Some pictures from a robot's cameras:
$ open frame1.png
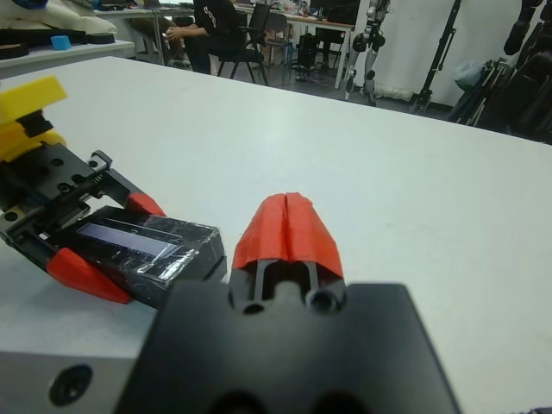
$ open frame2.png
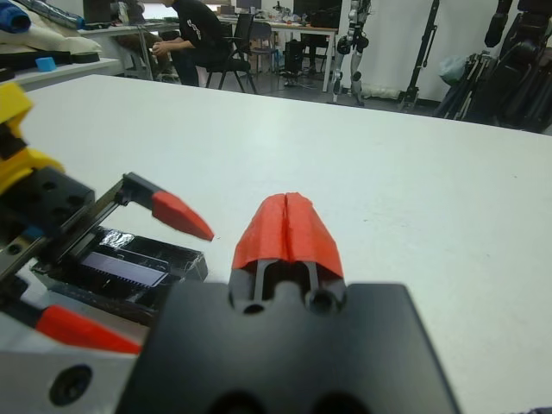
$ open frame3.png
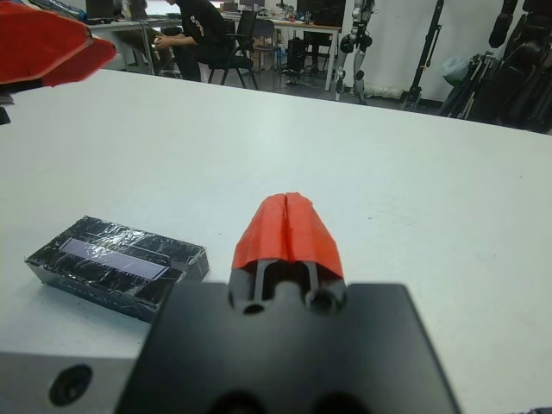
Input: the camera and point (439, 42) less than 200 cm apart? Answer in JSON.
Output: {"estimate": false}
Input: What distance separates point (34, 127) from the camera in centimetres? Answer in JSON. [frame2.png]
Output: {"estimate_cm": 45.2}
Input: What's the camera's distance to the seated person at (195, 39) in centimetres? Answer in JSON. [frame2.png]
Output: {"estimate_cm": 249.7}
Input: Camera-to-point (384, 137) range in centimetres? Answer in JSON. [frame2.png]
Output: {"estimate_cm": 45.7}
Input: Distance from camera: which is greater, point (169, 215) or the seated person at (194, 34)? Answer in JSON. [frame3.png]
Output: {"estimate": "seated person at (194, 34)"}
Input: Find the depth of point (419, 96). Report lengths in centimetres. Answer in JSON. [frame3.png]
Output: {"estimate_cm": 289.8}
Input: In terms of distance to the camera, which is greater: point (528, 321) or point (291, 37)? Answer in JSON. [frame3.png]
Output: {"estimate": "point (291, 37)"}
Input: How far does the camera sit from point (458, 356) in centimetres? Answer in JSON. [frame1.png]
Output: {"estimate_cm": 16.2}
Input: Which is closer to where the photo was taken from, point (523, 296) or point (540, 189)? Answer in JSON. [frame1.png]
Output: {"estimate": "point (523, 296)"}
